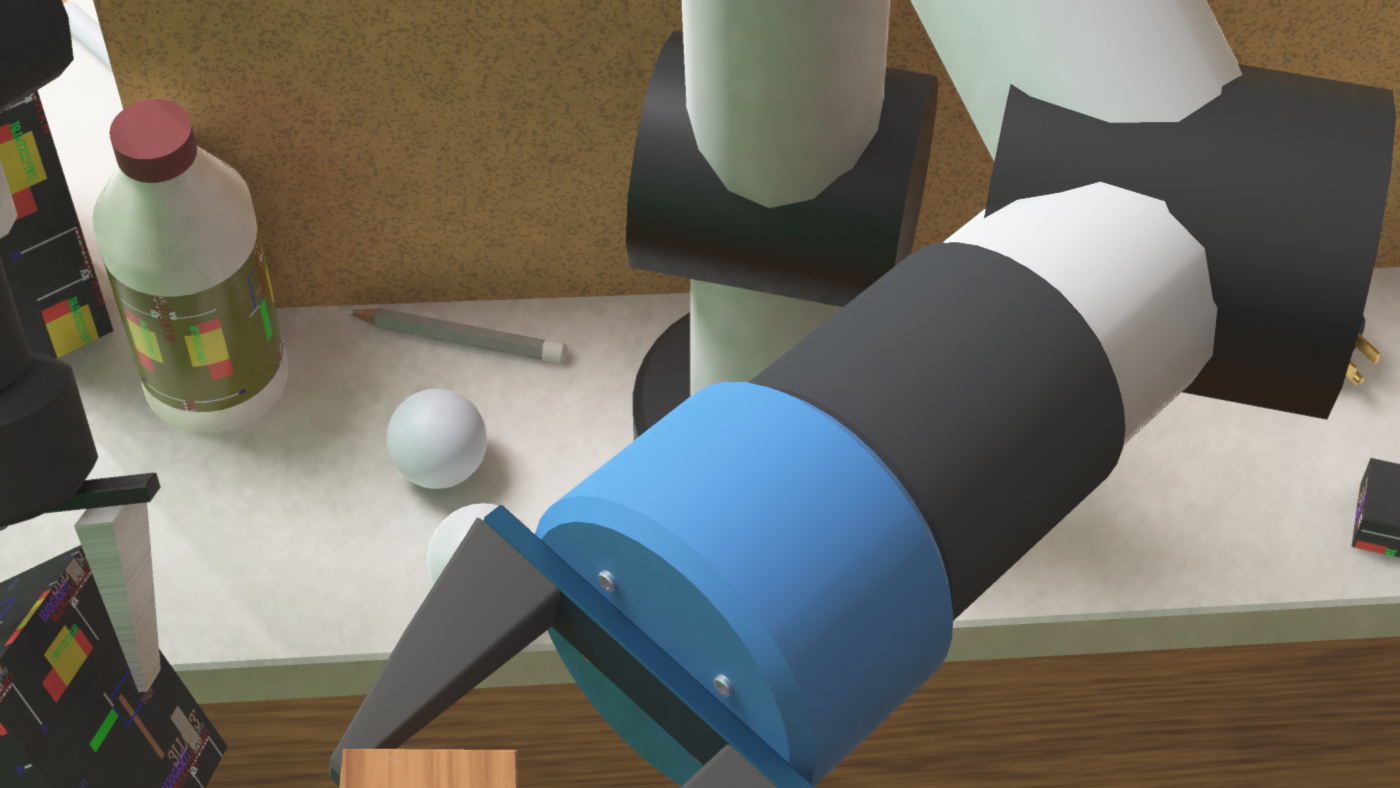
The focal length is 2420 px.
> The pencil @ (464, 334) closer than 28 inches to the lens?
Nope
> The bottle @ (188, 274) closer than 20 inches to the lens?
Nope
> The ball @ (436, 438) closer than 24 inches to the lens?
Nope
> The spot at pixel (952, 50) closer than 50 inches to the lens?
Yep
